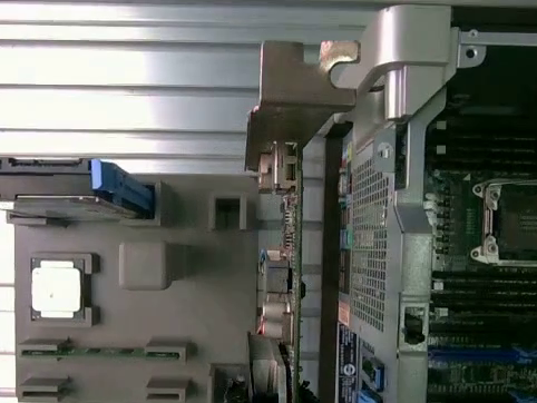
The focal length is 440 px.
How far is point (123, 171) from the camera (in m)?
0.277
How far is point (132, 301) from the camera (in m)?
0.396
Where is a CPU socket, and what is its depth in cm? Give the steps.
Pixel: (530, 217)
Edge pixels: (526, 266), (529, 181)
Size in pixels = √((529 − 526)² + (266 − 181)²) = 85 px
Physical size ≈ 7.4 cm
Depth = focal length × physical size ÷ size in pixels = 440 × 7.4 ÷ 85 = 38.3 cm
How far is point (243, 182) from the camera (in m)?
0.395
